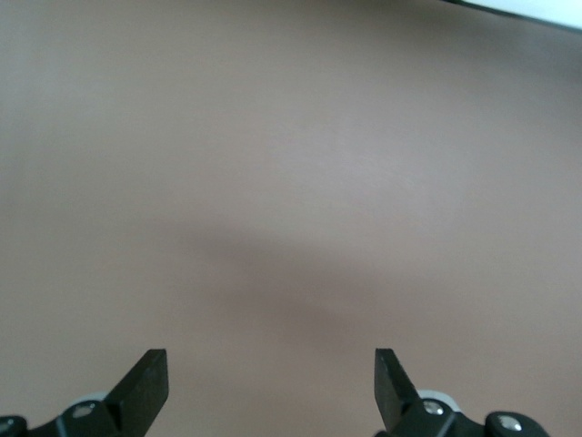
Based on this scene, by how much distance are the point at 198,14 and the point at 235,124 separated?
164mm

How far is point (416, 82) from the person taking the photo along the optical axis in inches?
18.60

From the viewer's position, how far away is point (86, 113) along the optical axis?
52.3 centimetres

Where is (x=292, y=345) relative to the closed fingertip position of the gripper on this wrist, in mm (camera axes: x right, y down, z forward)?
(8, 118, 353)

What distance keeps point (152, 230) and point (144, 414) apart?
432 mm

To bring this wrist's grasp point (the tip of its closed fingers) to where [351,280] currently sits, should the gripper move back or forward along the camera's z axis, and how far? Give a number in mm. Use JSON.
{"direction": "forward", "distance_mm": 337}

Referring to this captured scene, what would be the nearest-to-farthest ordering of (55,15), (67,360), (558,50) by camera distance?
(558,50), (55,15), (67,360)

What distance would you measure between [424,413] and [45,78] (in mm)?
651

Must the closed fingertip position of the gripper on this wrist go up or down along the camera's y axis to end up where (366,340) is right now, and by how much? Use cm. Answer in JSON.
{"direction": "down", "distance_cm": 10.8}

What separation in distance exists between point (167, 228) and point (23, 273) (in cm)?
25.3

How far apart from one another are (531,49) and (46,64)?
68.4 cm

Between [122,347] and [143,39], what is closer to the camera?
[143,39]

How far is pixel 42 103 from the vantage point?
529mm

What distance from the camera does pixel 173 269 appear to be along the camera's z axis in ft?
1.729

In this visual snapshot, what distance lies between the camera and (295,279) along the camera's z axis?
0.510 m

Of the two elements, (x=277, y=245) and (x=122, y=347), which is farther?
(x=122, y=347)

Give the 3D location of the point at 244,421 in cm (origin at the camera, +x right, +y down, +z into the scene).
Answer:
(-7.6, 30.2, 53.2)

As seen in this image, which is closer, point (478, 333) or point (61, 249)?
point (478, 333)

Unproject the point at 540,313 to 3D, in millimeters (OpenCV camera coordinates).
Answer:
(337, 124, 477)

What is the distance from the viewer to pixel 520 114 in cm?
46.2

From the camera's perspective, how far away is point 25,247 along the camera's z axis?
0.549 metres

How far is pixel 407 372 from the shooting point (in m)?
0.501

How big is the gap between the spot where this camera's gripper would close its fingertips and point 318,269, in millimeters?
344

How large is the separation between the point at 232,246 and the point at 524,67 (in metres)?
0.462

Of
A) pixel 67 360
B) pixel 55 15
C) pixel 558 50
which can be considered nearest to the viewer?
pixel 558 50

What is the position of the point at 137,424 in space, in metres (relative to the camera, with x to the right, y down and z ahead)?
(-0.055, 0.071, 0.122)

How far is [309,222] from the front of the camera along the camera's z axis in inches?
19.73
